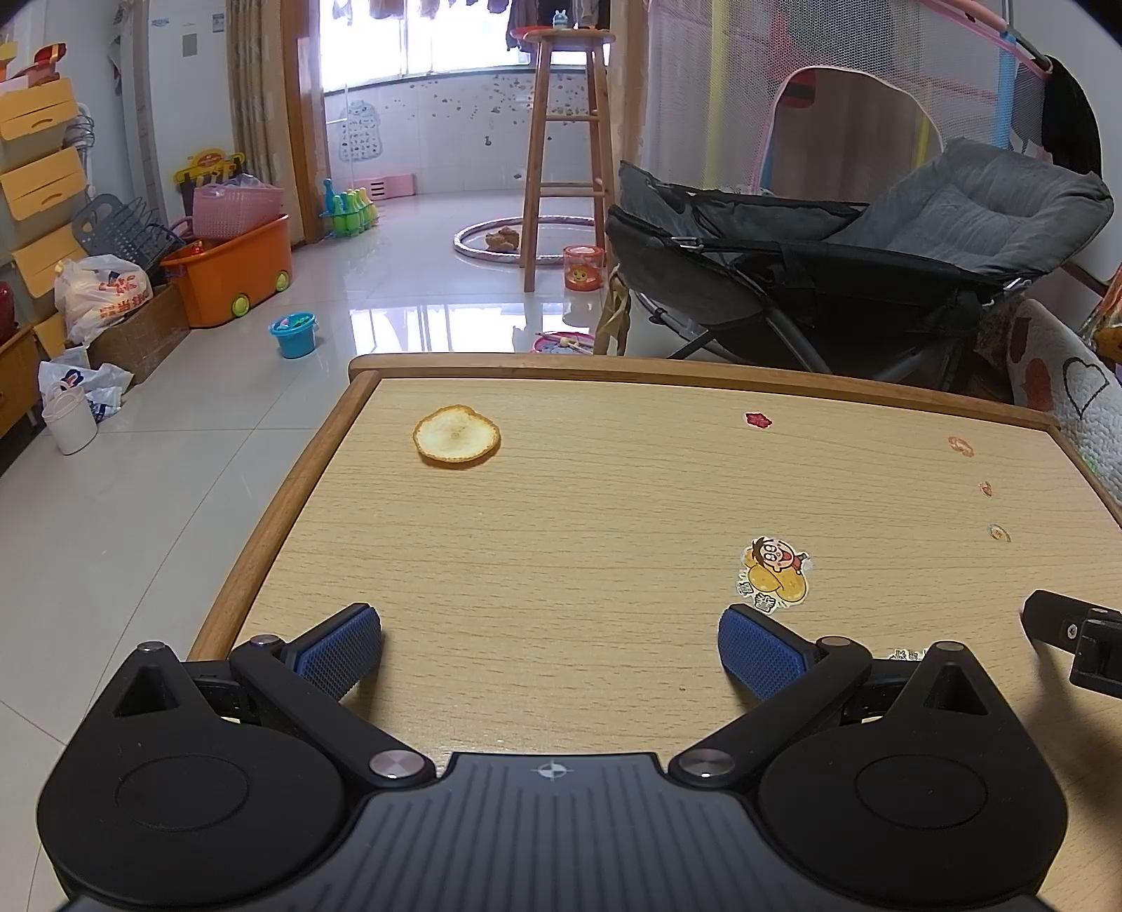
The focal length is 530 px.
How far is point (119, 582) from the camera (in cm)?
73.4
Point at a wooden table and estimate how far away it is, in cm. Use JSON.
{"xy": [562, 492], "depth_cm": 21.9}
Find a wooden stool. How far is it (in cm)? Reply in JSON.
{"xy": [536, 140], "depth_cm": 147.2}
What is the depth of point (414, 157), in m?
3.443
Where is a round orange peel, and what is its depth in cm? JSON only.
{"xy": [456, 437], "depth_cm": 24.2}
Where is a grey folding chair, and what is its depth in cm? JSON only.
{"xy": [842, 253], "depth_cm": 50.7}
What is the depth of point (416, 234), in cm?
244.9
